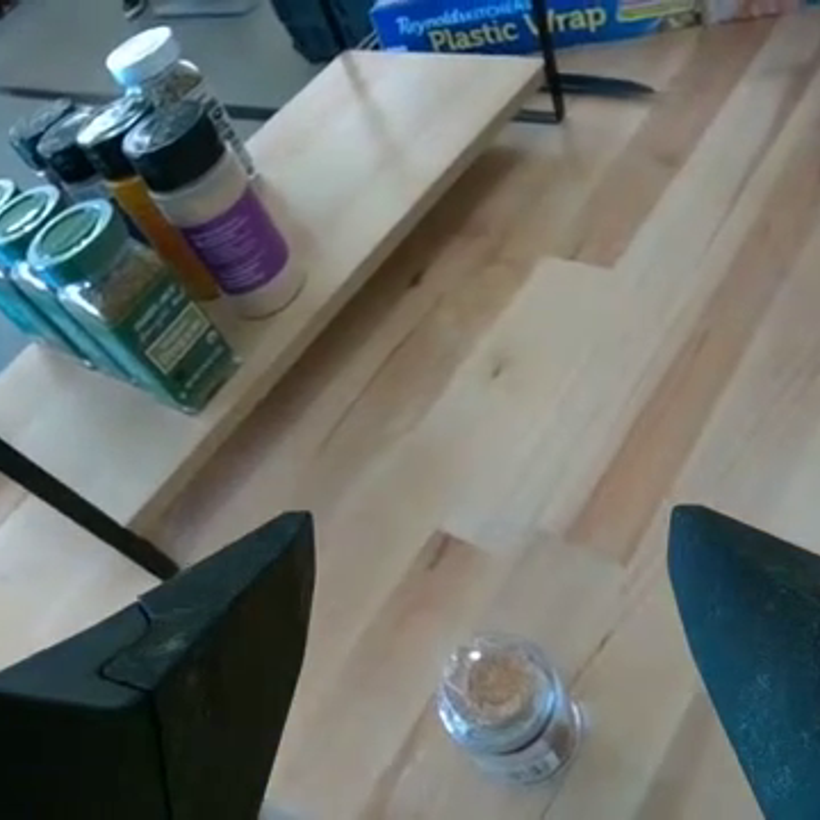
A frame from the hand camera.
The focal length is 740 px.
- To slide the small jar at (x=124, y=297) toward the centre of the photo, which side of it should I push, left or right?
Options: right | left
- left
- Hooking the small jar at (x=124, y=297) and towing it leftward across the picture would take it which way, toward the centre or away from the centre?
Options: away from the centre | toward the centre
- away from the centre
- In OpenGL-style texture coordinates with v = 0 at the bottom of the image, which has the smaller v, the spice jar at (x=509, y=709) or the white lid?
Options: the spice jar | the white lid
- the spice jar
- Which side of the white lid is the inner side, facing the spice jar at (x=509, y=709), in the image, right or left?
Options: left | right
- right
- Would a rule saying the gripper must be to the left of the white lid, in the camera's view, be satisfied?
Options: yes | no
- no
- Were the two exactly the same model, which would appear tinier in this gripper's view, the spice jar at (x=509, y=709) or the white lid?
Options: the white lid | the spice jar
- the white lid
